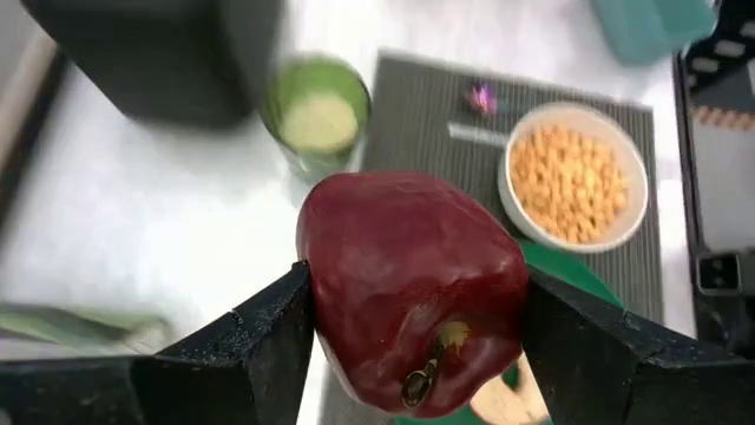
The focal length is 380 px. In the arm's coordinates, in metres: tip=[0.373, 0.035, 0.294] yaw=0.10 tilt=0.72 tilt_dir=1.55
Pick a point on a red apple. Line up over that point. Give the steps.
Red apple: pixel (413, 289)
Spot straight below the gripper: (416, 282)
Gap right in the image: about -0.006 m
Gap up in the image: about -0.006 m
Image right, in the arm's axes = (cos(yaw), sin(yaw)) = (cos(0.10), sin(0.10)) = (0.995, 0.100)
Image up, in the arm's axes = (-sin(yaw), cos(yaw)) = (-0.100, 0.995)
Move = gap right * image right + gap up * image up = -0.006 * (0.995, 0.100) + (-0.006) * (-0.100, 0.995) = (-0.005, -0.007) m
Target = tip + move = (0.373, 0.035) + (-0.005, -0.007) = (0.368, 0.028) m
Distance to move = sqrt((-0.005)^2 + (-0.007)^2) = 0.009 m
Lined up already (within 0.02 m)? 0.009 < 0.02, so yes
